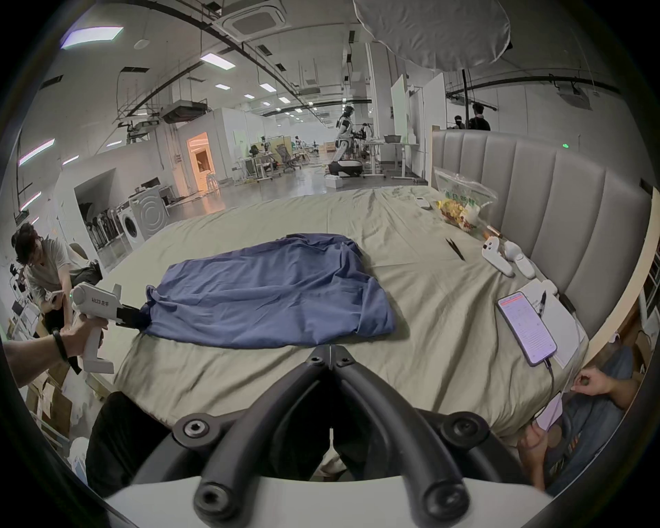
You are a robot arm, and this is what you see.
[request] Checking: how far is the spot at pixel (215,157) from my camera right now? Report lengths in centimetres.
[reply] It's about 547.3 centimetres away.
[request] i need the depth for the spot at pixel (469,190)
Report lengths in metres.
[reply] The camera is 0.441 metres from the spot at pixel (469,190).
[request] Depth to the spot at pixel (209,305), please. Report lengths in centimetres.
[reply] Depth: 38.3 centimetres.
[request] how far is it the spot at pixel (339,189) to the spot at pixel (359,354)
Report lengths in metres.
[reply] roughly 3.009 metres
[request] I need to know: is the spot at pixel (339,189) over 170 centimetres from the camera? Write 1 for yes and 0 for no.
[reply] 1
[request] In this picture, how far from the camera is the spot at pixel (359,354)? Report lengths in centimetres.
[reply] Its depth is about 27.5 centimetres.
